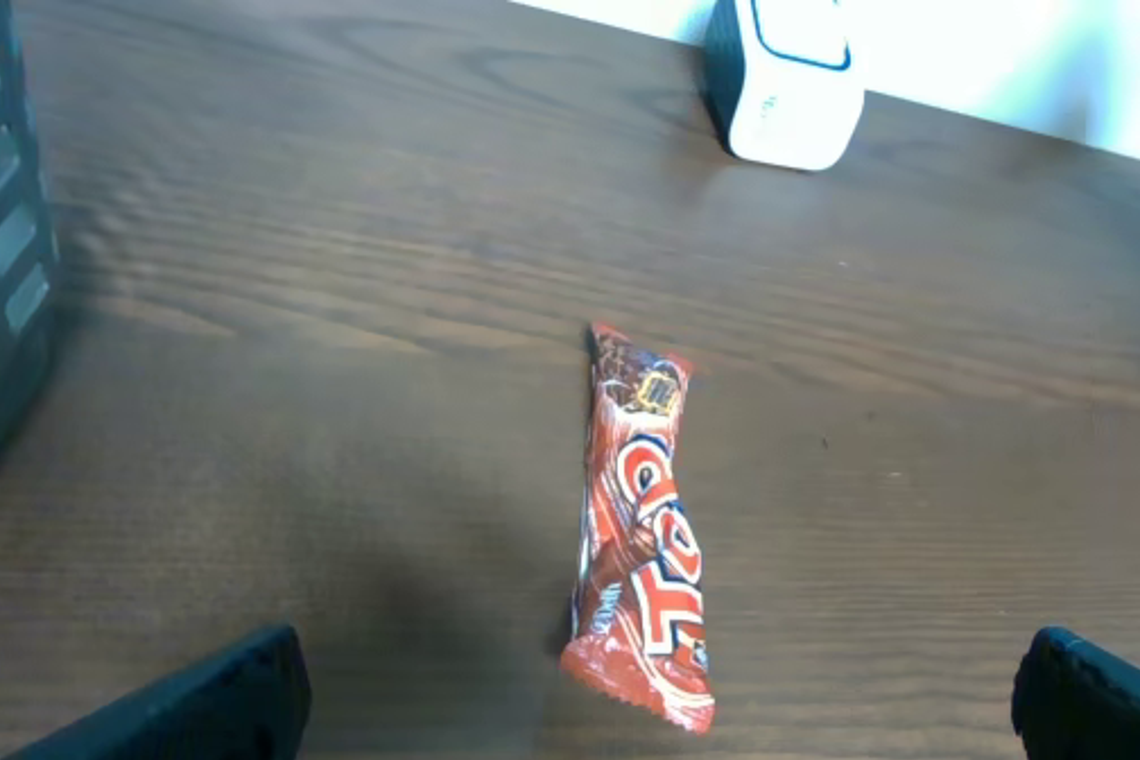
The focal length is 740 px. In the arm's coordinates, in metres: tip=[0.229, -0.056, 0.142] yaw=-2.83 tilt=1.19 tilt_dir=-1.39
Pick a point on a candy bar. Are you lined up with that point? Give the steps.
Candy bar: pixel (638, 532)
Spot straight below the gripper: below the image
Offset right in the image ≈ 0.037 m
Offset up in the image ≈ 0.101 m
Image right, in the arm's axes = (cos(yaw), sin(yaw)) = (cos(-2.83), sin(-2.83)) = (-0.952, -0.307)
Image up, in the arm's axes = (-sin(yaw), cos(yaw)) = (0.307, -0.952)
Move = offset right × image right + offset up × image up = 0.037 × (-0.952, -0.307) + 0.101 × (0.307, -0.952) = (-0.004, -0.108) m
New position = tip + move = (0.229, -0.056) + (-0.004, -0.108) = (0.225, -0.164) m
Distance to move = √((-0.004)² + (-0.108)²) = 0.108 m
Lined up (within 0.02 m)? 0.108 ≥ 0.02, so no
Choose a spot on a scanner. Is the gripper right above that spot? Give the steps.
Scanner: pixel (792, 80)
Spot straight below the gripper: below the image
Offset right in the image ≈ 0.114 m
Offset up in the image ≈ 0.417 m
Image right, in the arm's axes = (cos(yaw), sin(yaw)) = (cos(-2.83), sin(-2.83)) = (-0.952, -0.307)
Image up, in the arm's axes = (-sin(yaw), cos(yaw)) = (0.307, -0.952)
Move = offset right × image right + offset up × image up = 0.114 × (-0.952, -0.307) + 0.417 × (0.307, -0.952) = (0.019, -0.432) m
New position = tip + move = (0.229, -0.056) + (0.019, -0.432) = (0.248, -0.488) m
Distance to move = √(0.019² + (-0.432)²) = 0.432 m
Lined up (within 0.02 m)? 0.432 ≥ 0.02, so no
